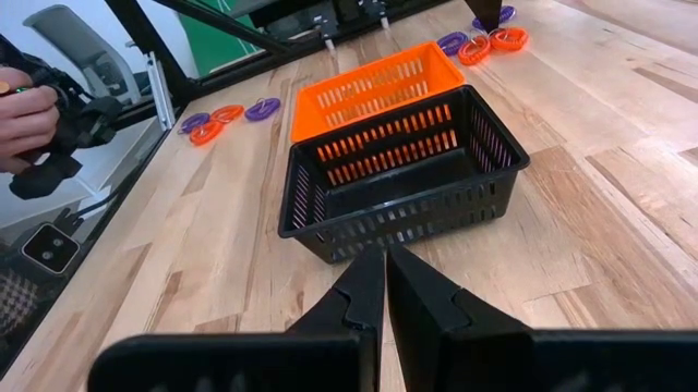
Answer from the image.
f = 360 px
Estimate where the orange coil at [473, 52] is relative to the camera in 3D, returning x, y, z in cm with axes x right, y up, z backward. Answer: 15.1, 17.9, -43.8
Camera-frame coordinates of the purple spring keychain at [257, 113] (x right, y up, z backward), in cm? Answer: -14.0, 12.4, -52.7
